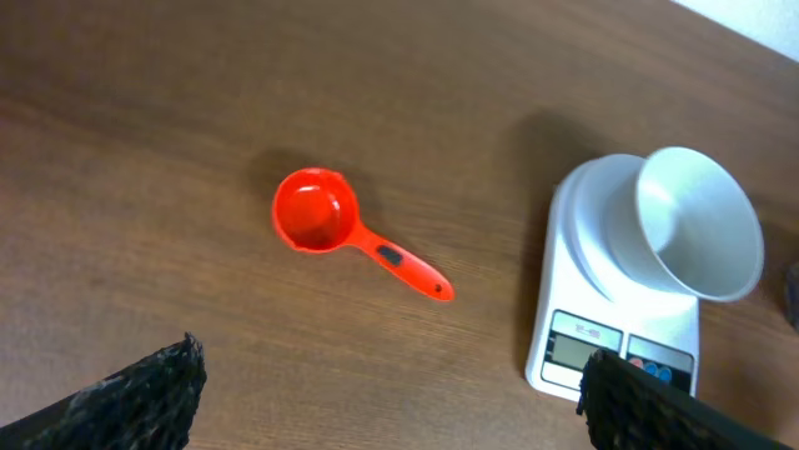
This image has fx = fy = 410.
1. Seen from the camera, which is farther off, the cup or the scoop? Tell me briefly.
Farther: the cup
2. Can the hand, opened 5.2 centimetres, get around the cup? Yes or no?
no
